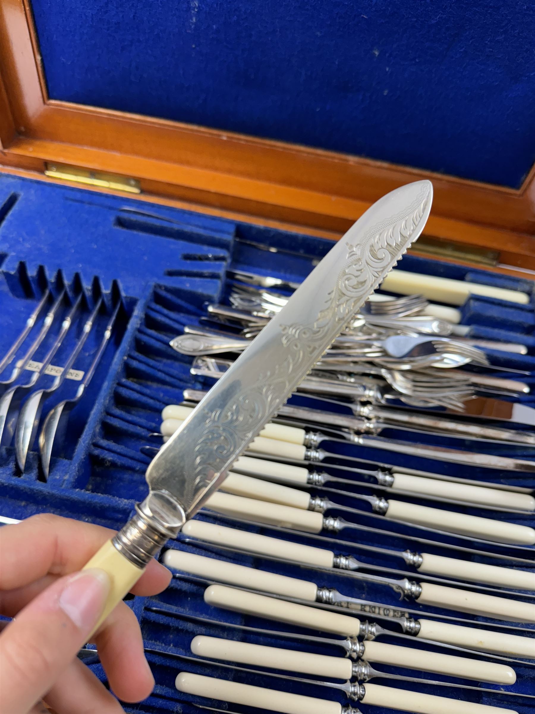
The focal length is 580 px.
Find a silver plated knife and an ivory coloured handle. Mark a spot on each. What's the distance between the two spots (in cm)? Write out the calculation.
Silver plated knife: at (260, 380), depth ≈ 25.2 cm
Ivory coloured handle: at (271, 657), depth ≈ 28.1 cm
Offset in the image plane ≈ 13.4 cm
Depth offset = 28.1 − 25.2 = 2.9 cm
Straight-line distance = √(offset in the image plane² + depth offset²) = √(13.4² + 2.9²) = 13.7 cm
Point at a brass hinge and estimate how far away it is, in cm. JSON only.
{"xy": [92, 178], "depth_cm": 45.1}
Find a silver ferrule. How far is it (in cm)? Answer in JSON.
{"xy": [149, 529], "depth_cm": 21.5}
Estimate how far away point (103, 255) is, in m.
0.42
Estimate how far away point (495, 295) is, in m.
0.43
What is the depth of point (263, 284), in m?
0.45
